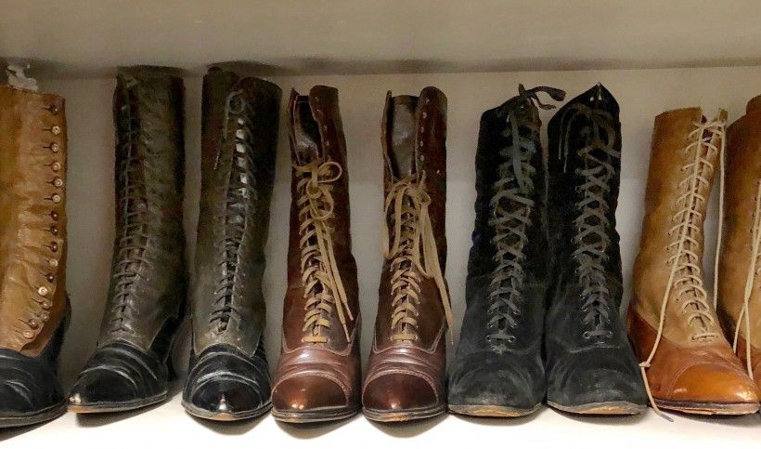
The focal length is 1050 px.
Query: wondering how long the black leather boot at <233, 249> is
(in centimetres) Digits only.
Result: 34.6
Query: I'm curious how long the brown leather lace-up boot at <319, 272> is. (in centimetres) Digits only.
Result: 32.9
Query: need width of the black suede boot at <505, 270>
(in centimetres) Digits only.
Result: 7.5
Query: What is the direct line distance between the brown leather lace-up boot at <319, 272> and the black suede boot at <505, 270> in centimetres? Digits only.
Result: 18.3
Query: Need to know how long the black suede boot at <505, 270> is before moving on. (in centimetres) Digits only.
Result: 32.5
